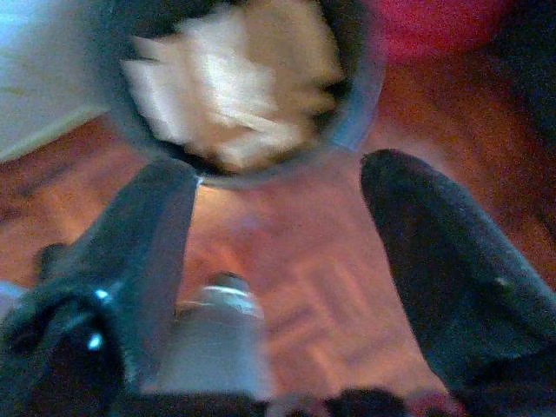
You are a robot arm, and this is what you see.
Q: Identify whichever of the spot at pixel (132, 79) and the spot at pixel (299, 201) lies farther from the camera.
A: The more distant is the spot at pixel (299, 201).
Q: How far back from the lens is the spot at pixel (362, 327)?
A: The camera is 25.9in from the spot at pixel (362, 327).
Q: Identify whichever of the spot at pixel (318, 373) and the spot at pixel (156, 35) lies farther from the camera.
A: The spot at pixel (318, 373), it's more distant.
Q: What's the distance to the spot at pixel (272, 64) from the camera position?
A: Close to 17.9in.
Q: Say whether the spot at pixel (339, 335) is located less than 59in from the camera that shot this. (Y/N)
A: Y.
